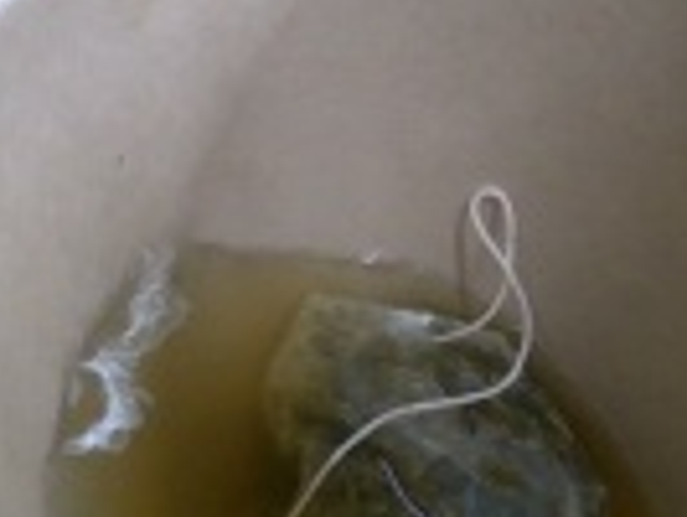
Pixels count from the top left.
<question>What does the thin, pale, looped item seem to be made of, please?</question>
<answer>It seems to be made of string or thread.</answer>
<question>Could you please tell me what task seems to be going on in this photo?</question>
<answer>It looks like a drink is being brewed by steeping a bag in liquid.</answer>
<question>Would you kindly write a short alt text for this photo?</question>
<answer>A blurry close-up of a tea bag with a pale string in yellowish-brown liquid inside a container.</answer>
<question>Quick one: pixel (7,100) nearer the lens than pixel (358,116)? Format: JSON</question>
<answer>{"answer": true}</answer>
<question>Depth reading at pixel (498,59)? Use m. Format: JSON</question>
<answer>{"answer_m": 0.123}</answer>
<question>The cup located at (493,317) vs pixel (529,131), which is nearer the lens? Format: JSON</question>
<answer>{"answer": "pixel (529,131)"}</answer>
